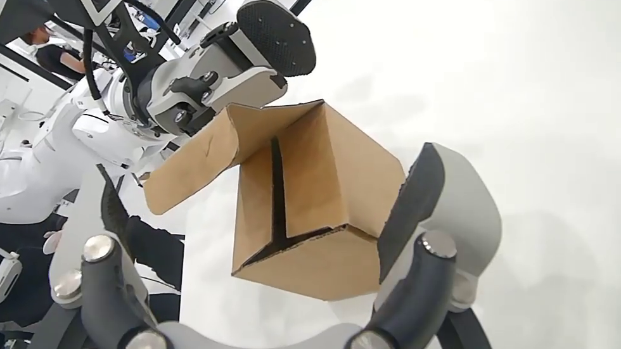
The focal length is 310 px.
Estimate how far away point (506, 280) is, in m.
0.144
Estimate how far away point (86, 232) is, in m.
0.086
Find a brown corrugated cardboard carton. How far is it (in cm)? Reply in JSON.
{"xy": [319, 187], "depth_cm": 15.4}
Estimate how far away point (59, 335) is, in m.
0.070
